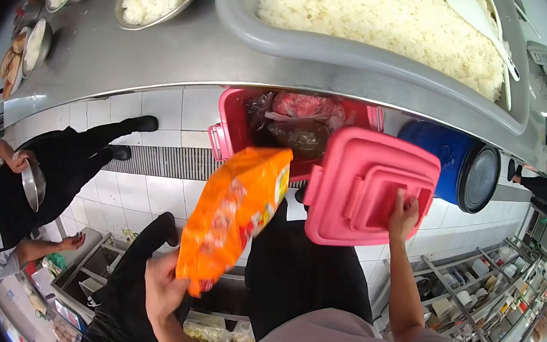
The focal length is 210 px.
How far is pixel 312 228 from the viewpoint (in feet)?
1.643

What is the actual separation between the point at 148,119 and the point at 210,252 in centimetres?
117.9

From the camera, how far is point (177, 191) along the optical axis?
1.253m

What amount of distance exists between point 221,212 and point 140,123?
1.155 metres

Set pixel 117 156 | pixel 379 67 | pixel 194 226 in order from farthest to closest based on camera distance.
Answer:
pixel 117 156 → pixel 194 226 → pixel 379 67

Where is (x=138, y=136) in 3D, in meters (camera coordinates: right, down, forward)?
(-0.894, -0.233, 1.144)

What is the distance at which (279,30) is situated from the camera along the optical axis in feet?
0.431

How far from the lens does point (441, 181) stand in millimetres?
695

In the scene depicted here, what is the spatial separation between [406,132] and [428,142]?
240 mm

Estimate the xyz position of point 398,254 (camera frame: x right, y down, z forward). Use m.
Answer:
(0.297, 0.198, 0.401)

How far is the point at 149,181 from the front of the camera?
49.84 inches

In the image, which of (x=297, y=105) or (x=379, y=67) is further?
(x=297, y=105)

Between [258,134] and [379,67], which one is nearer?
[379,67]

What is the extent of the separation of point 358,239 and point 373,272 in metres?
1.312

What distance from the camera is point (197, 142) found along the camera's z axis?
1166 millimetres

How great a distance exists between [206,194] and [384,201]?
411 mm

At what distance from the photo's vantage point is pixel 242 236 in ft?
1.077

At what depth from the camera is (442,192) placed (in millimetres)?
695

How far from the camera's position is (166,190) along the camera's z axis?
49.74 inches

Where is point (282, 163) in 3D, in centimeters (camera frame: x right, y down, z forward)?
(1.7, -1.4, 39.9)

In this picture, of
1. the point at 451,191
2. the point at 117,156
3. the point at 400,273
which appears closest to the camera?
the point at 400,273

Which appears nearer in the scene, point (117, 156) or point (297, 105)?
point (297, 105)

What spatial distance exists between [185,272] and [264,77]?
11.42 inches
